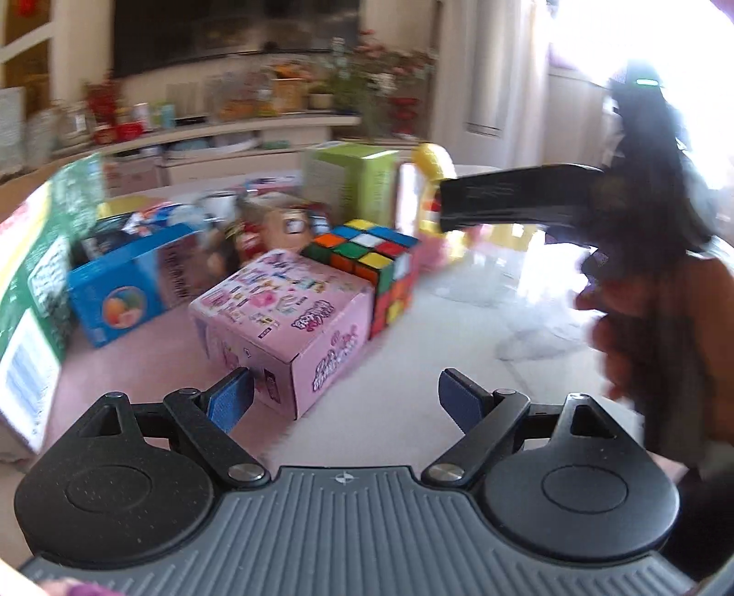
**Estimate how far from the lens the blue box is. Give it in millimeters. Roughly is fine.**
196 millimeters

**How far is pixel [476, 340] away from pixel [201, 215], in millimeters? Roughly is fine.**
240 millimeters

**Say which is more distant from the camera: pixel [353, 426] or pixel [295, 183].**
Pixel [295, 183]

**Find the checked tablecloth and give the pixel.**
I can't tell, because I don't see any checked tablecloth.

